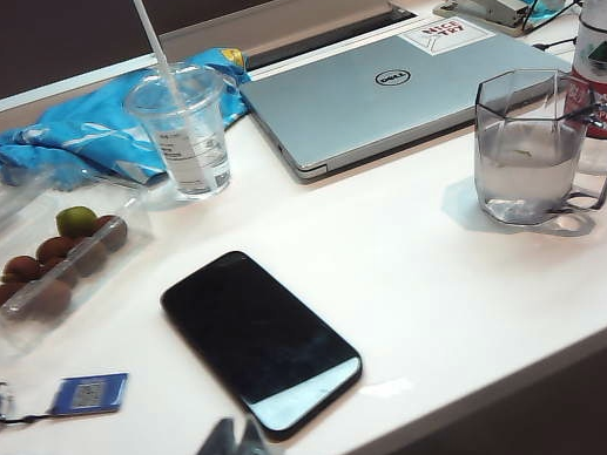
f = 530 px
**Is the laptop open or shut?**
It is shut.

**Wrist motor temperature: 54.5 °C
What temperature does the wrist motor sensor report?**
54.5 °C

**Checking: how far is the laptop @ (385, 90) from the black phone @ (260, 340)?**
0.351 meters

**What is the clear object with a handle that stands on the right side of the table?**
It is a glass mug with some liquid in it.

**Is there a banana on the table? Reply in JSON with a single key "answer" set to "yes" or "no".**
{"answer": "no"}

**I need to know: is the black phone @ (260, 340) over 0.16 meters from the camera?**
yes

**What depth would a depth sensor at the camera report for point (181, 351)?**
0.394 meters

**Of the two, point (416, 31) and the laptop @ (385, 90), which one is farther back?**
point (416, 31)

